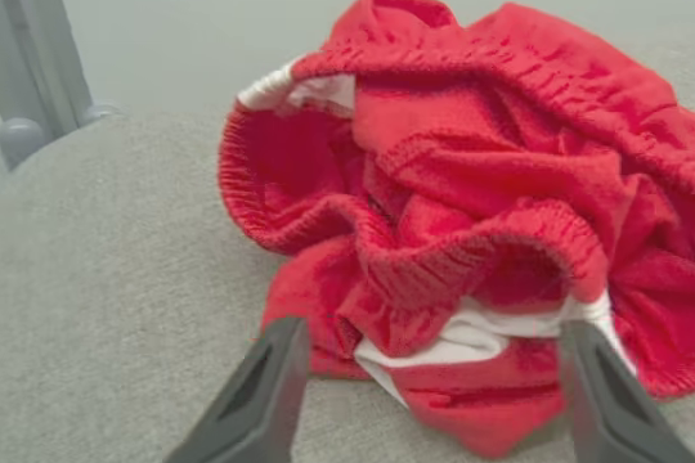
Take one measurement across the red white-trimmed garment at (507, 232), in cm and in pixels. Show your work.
Physical size ≈ 12.3 cm
Edge pixels: (415, 416), (604, 41)
Size in the image = √((604 − 415)² + (416 − 41)²) = 420 px
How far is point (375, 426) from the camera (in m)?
0.177
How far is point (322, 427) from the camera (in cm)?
17.7
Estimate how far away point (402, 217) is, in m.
0.177
